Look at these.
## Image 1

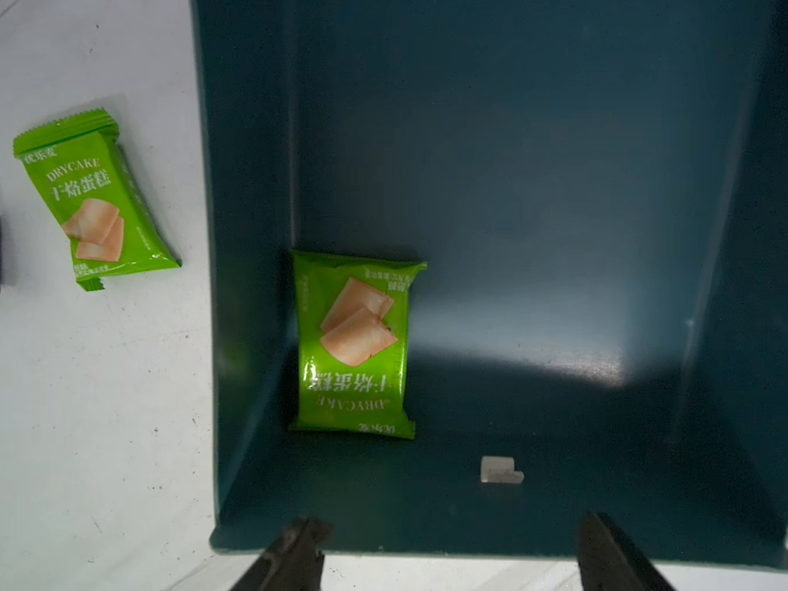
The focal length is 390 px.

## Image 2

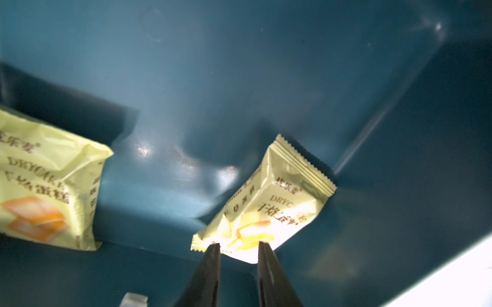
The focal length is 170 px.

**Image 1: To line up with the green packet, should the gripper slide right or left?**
left

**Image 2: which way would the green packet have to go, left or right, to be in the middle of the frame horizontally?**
right

